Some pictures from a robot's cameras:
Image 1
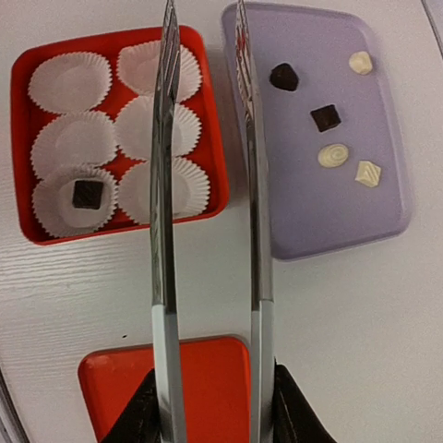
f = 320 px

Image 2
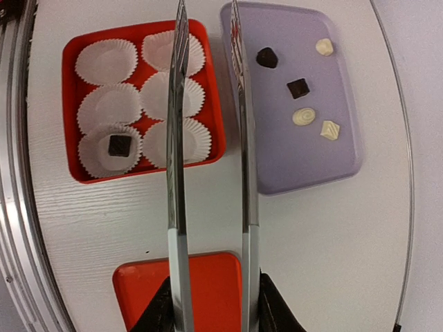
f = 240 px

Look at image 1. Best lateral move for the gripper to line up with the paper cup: left.
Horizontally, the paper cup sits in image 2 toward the left.
